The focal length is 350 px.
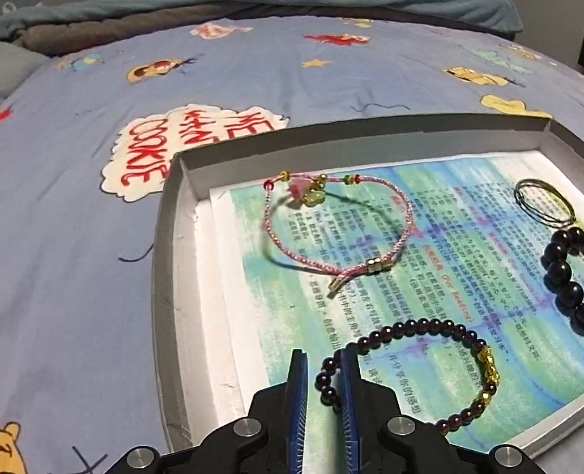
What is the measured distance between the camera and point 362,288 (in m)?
0.154

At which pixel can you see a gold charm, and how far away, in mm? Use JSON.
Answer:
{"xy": [487, 359], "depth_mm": 119}

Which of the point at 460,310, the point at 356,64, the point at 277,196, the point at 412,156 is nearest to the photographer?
the point at 460,310

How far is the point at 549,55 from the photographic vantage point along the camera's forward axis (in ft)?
4.450

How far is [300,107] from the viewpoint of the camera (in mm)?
316

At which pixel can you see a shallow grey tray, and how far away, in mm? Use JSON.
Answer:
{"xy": [167, 263], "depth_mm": 139}

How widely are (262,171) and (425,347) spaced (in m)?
0.136

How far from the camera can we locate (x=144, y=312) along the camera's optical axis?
149 mm

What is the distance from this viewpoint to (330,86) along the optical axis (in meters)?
0.365

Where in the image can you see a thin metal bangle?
(546, 204)

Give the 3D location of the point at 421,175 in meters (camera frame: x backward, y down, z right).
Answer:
(-0.217, -0.042, 0.084)

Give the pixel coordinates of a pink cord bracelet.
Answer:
(342, 223)

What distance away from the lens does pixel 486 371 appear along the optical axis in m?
0.116

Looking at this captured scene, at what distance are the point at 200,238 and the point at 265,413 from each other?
120 millimetres

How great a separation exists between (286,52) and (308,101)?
0.246 m

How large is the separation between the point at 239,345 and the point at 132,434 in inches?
2.27

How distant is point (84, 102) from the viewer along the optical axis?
396 mm

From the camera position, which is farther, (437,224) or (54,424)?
(437,224)

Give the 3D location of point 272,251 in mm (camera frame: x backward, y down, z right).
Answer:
(-173, 7, -10)

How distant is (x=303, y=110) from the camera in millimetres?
309

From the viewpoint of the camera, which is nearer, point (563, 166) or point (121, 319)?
point (121, 319)
